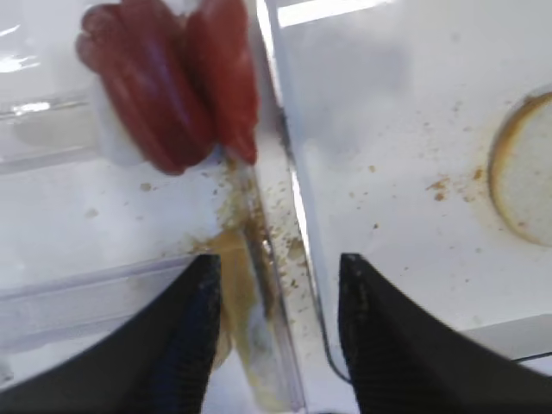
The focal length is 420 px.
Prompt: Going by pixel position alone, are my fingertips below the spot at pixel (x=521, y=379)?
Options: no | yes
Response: no

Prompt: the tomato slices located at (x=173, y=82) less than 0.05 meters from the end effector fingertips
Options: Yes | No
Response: No

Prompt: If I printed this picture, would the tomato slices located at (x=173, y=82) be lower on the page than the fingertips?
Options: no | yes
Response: no

